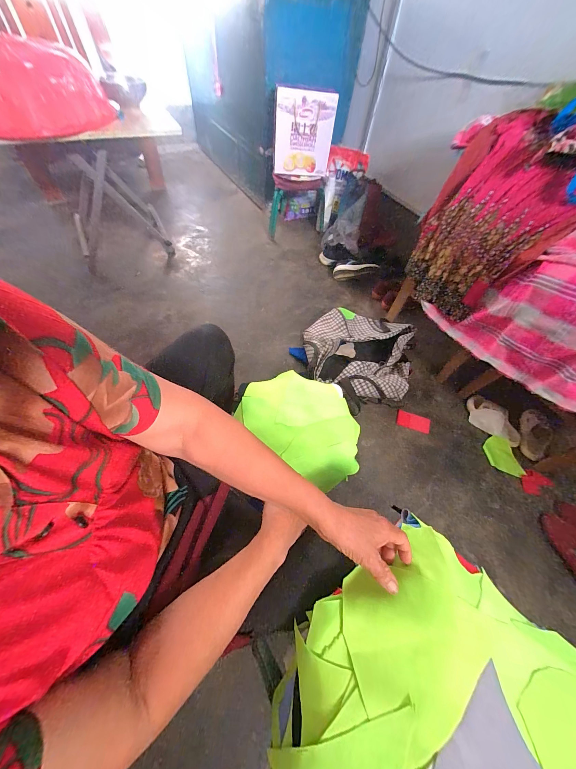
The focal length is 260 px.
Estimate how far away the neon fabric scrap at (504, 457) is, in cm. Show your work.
Opposite edges: (492, 436), (516, 478)
Physical size ~ 18.9 cm
Size in pixels = sqrt((516 - 492)**2 + (478 - 436)**2) = 48 px
Distance from the camera = focal length * physical size / size in pixels = 260 * 18.9 / 48 = 102.4 cm
